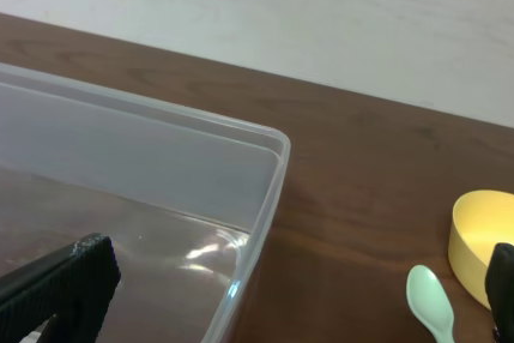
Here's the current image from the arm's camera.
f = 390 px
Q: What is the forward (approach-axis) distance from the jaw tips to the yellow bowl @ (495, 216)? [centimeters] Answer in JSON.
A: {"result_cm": 22.4}
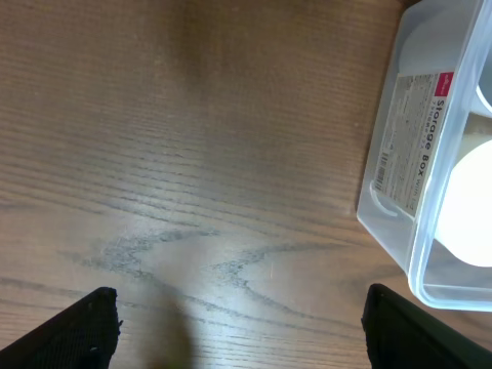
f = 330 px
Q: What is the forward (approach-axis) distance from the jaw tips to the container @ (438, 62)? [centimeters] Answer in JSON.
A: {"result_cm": 13.1}
